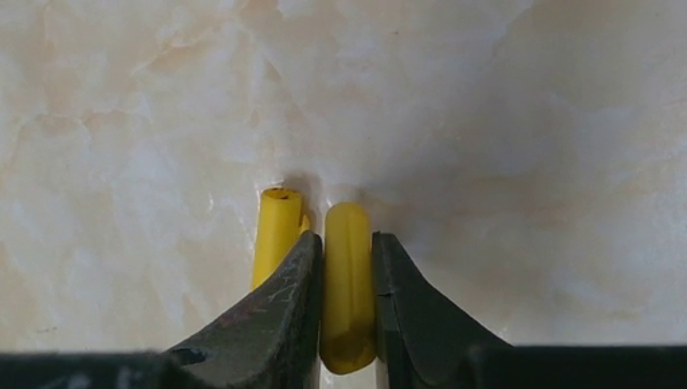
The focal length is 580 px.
> How far from the camera would you say the point at column 644, row 43 is? A rough figure will do.
5 in
> Depth of the point at column 542, row 76 from the viewer? A rough figure will do.
5 in
> Say how far the point at column 280, row 8 is from the point at column 455, row 93. A rough figure will do.
2 in
> The point at column 414, row 142 is how far from the camera? A rough figure will do.
6 in
> What's the 3D distance the point at column 470, row 10 to the point at column 542, row 76? A rough figure will do.
1 in
